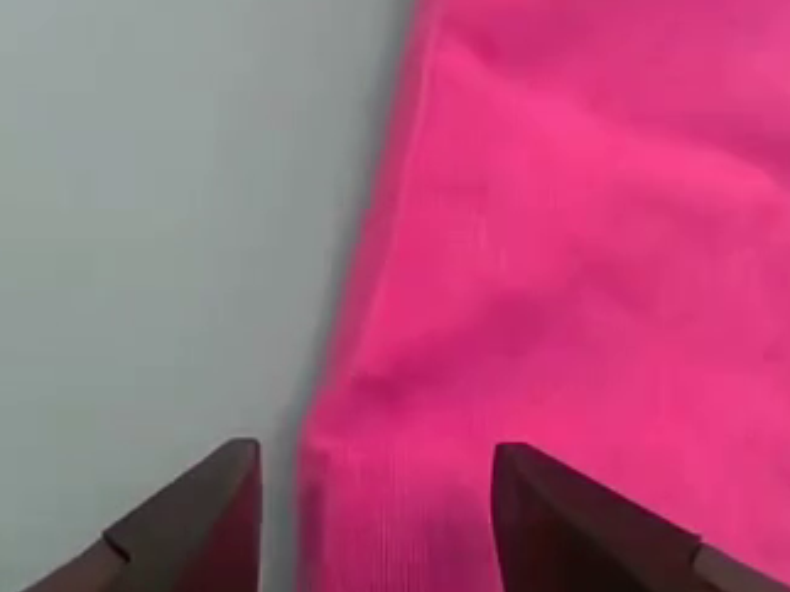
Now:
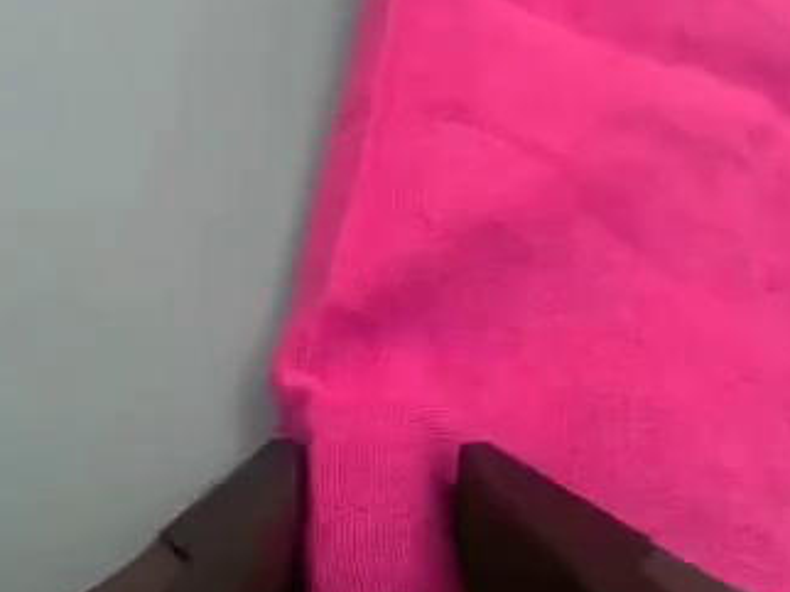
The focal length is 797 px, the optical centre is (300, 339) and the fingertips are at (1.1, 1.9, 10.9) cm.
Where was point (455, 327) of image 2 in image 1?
[474, 396]
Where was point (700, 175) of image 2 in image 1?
[708, 250]
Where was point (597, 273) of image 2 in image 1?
[609, 345]
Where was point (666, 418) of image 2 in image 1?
[669, 479]
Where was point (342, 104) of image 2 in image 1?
[372, 195]
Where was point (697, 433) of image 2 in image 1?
[698, 493]
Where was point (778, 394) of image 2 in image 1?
[776, 458]
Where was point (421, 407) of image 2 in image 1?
[442, 468]
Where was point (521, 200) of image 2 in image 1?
[538, 276]
